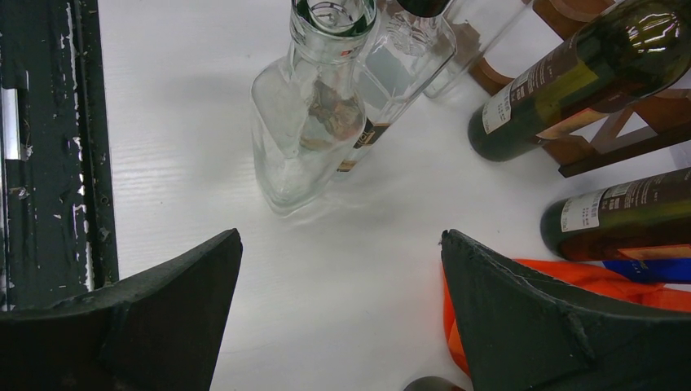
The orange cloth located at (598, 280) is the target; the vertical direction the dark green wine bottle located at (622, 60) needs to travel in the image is down.
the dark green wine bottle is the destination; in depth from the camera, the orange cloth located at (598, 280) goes closer
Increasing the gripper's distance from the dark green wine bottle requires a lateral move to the left.
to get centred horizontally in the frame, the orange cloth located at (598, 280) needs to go left.
